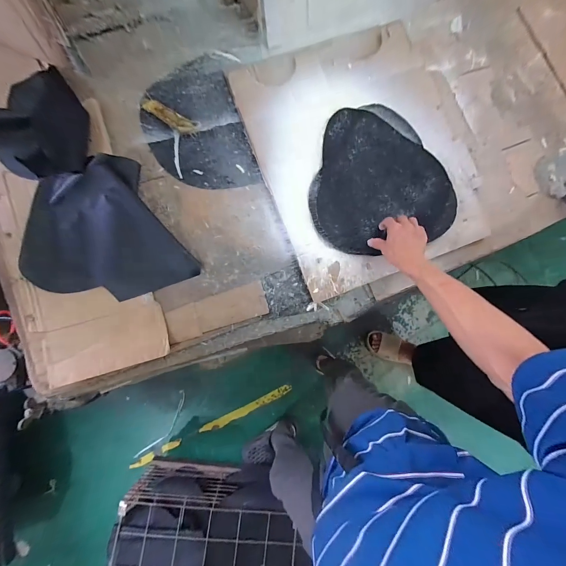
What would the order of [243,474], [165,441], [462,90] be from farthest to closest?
[165,441] → [243,474] → [462,90]

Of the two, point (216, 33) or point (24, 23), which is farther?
point (216, 33)

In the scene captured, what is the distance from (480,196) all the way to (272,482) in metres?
0.995

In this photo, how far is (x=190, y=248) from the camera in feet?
2.022

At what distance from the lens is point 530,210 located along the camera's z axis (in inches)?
28.09

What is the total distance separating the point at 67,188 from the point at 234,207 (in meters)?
0.357

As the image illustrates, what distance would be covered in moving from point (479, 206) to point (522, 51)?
2.191ft

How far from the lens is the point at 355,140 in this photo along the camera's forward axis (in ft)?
2.227

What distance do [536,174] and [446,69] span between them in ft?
1.301

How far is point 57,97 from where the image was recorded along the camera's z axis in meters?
0.567

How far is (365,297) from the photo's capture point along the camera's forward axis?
68.0 cm

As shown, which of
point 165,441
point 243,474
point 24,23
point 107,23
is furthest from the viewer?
point 165,441

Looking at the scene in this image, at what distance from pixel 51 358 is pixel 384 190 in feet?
2.784

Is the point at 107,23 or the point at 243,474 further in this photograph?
the point at 243,474

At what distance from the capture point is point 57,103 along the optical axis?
0.563 meters

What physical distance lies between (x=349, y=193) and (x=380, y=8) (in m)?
0.549

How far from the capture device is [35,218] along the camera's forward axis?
0.589 metres

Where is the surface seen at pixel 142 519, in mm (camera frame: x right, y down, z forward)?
(-484, 816, 921)

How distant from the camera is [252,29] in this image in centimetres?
71.4

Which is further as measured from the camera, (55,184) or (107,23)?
(107,23)

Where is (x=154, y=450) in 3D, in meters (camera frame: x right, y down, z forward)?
(-0.603, 0.785, 1.256)

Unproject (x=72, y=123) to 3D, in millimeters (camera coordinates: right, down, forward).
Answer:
(-454, -344, 577)

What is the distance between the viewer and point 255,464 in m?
1.118
